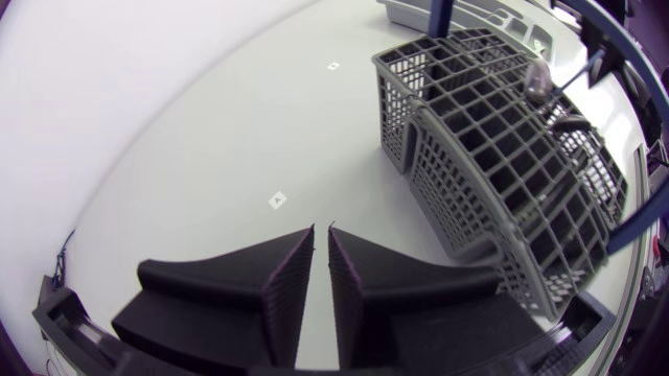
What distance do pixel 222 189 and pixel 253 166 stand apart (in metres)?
0.051

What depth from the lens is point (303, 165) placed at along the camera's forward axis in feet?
0.901

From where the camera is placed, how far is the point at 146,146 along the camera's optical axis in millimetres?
371

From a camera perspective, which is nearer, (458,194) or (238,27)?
(458,194)

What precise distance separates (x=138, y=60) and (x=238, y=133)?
0.968ft

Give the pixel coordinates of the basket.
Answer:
[502,157]

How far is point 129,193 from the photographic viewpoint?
32.2 cm

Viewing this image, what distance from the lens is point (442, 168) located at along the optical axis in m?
0.151

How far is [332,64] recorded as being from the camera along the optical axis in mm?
361

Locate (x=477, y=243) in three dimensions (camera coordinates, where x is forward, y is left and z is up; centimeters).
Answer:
(13.9, -11.0, -5.3)

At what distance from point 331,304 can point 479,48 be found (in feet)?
0.881

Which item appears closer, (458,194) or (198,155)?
(458,194)

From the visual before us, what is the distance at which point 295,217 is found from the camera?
0.802 feet

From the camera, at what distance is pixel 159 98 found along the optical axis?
0.406 meters

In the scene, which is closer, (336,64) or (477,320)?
(477,320)

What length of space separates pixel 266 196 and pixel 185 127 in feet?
0.756

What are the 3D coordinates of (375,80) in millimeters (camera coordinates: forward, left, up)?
(323, -74, 131)

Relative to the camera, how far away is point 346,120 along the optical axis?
29.5 cm
